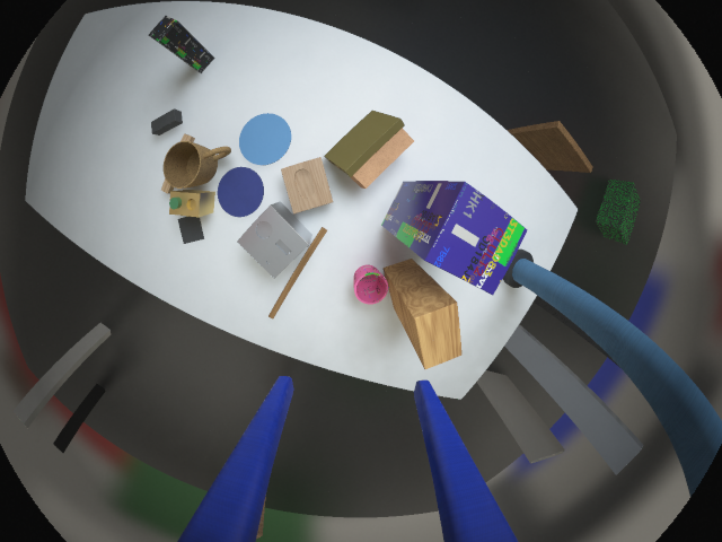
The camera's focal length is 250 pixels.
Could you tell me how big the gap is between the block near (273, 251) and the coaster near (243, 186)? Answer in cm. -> Roughly 2.0 centimeters
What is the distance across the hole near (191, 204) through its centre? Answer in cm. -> Roughly 1.9 centimeters
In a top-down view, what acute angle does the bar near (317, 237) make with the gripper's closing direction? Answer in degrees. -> Roughly 57 degrees
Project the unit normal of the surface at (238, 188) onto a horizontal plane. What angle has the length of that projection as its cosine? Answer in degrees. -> Roughly 90 degrees
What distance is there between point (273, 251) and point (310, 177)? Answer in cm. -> Roughly 12.7 centimeters
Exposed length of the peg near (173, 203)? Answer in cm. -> Roughly 1.1 centimeters
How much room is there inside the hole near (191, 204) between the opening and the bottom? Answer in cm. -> Roughly 1.0 centimeters
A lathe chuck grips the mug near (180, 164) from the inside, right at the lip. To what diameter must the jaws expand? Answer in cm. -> Roughly 7.1 centimeters
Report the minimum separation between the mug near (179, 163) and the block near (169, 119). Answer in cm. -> Roughly 6.5 centimeters
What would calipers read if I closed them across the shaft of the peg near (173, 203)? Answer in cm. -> Roughly 1.9 centimeters
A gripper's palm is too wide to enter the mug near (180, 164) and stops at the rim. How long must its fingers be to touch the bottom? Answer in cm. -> Roughly 6.9 centimeters
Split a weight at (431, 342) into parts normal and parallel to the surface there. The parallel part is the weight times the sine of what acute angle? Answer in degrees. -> Roughly 0 degrees
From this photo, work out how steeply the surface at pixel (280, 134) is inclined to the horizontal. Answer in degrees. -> Roughly 0 degrees
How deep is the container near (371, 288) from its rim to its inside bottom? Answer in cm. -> Roughly 5.1 centimeters
